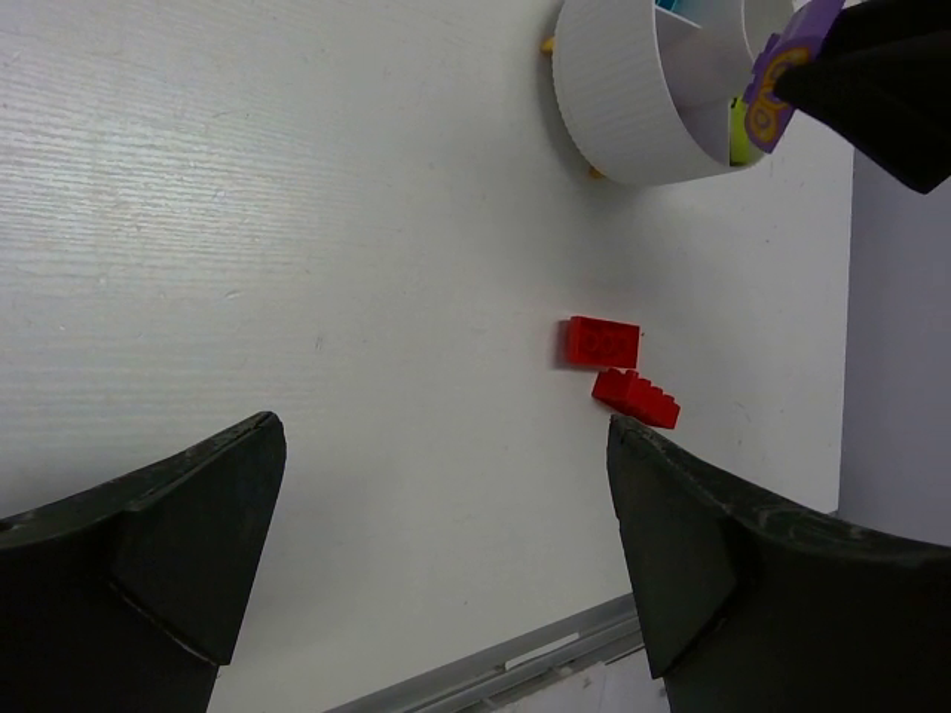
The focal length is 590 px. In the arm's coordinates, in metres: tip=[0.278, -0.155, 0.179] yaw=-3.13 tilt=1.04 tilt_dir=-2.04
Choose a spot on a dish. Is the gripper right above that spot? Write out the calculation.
Dish: at (624, 89)
Going straight down, the gripper lands at: (242, 391)
Gap right in the picture ≈ 0.185 m
Gap up in the picture ≈ 0.167 m
Picture right, in the arm's axes = (cos(yaw), sin(yaw)) = (cos(-3.13), sin(-3.13)) = (-1.000, -0.012)
Picture up, in the arm's axes = (-sin(yaw), cos(yaw)) = (0.012, -1.000)
Move = gap right × picture right + gap up × picture up = 0.185 × (-1.000, -0.012) + 0.167 × (0.012, -1.000) = (-0.183, -0.169) m
Target = tip + move = (0.278, -0.155) + (-0.183, -0.169) = (0.095, -0.324) m
Length of the move = √((-0.183)² + (-0.169)²) = 0.249 m
Lined up (within 0.02 m)? 0.249 ≥ 0.02, so no
